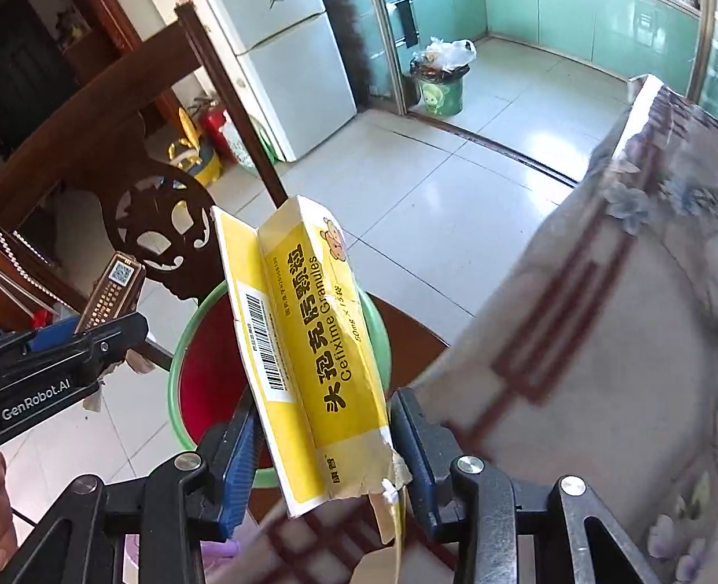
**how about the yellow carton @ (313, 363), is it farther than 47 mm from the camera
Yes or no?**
yes

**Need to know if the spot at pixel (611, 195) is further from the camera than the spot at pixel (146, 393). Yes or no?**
no

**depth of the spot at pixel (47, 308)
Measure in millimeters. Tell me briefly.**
In this image, the depth of the spot at pixel (47, 308) is roughly 1393 mm.

